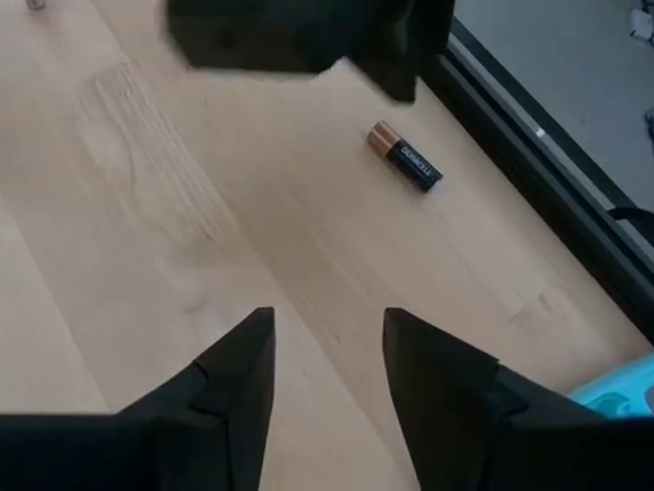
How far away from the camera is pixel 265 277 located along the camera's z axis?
0.727ft

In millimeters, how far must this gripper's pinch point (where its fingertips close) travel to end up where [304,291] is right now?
115

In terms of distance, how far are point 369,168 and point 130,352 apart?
16.2cm

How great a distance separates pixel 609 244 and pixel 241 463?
0.26 meters

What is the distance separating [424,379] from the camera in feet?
0.27

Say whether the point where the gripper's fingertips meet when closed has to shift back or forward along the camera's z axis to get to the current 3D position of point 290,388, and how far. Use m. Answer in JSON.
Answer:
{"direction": "forward", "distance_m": 0.094}

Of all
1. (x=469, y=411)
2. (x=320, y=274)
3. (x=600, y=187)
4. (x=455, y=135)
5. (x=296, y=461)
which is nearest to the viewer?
(x=469, y=411)

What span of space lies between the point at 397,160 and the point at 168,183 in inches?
5.07

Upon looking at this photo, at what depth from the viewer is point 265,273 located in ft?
0.73

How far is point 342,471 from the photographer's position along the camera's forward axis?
195 mm

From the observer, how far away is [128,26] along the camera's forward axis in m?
0.27

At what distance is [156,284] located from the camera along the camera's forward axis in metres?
0.21

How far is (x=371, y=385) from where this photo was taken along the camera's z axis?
213mm

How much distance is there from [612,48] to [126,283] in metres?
2.13

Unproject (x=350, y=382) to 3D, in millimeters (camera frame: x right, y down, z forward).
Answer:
(11, 65, 211)

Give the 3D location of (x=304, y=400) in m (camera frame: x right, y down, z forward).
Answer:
(-0.011, 0.071, 0.203)

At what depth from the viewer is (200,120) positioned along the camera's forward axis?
0.819ft

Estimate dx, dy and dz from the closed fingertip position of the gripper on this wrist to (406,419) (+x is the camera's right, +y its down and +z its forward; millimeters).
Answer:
(15, 16, -18)

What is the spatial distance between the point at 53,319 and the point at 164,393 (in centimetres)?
16.4

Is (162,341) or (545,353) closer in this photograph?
(162,341)

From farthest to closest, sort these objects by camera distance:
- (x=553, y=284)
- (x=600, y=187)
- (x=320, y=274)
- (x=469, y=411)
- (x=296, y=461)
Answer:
(x=600, y=187) > (x=553, y=284) > (x=320, y=274) > (x=296, y=461) > (x=469, y=411)

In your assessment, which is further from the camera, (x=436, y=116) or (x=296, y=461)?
(x=436, y=116)

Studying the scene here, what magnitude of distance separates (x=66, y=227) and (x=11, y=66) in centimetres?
10.9

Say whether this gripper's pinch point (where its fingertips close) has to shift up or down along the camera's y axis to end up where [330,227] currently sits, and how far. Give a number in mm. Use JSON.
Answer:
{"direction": "up", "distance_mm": 29}

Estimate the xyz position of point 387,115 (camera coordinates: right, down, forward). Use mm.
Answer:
(37, -81, 281)

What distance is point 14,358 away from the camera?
0.18m

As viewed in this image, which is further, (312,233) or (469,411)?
(312,233)
